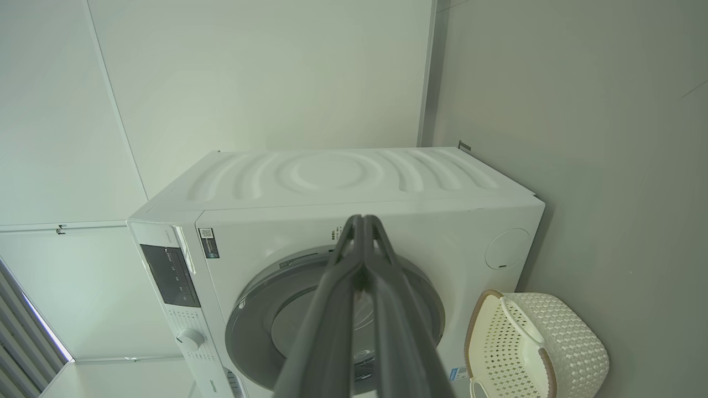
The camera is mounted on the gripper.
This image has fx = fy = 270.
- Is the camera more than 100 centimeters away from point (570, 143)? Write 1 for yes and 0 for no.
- 0
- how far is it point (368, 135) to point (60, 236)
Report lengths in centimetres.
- 137.9 centimeters
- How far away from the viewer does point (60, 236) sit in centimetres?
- 110.8 centimeters
